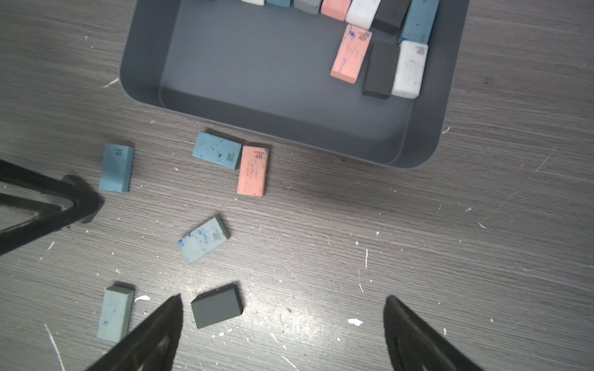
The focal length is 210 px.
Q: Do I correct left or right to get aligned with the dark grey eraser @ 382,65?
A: Right
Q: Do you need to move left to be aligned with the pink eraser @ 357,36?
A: No
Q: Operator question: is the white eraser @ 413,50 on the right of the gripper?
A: Yes
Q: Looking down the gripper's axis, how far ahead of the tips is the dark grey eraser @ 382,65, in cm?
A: 15.8cm
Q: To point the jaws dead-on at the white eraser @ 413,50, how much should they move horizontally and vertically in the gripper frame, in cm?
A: Right 11.5cm and up 10.7cm
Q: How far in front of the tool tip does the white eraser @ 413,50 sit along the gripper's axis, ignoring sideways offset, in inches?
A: 6.4in
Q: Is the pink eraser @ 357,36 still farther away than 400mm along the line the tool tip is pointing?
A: No
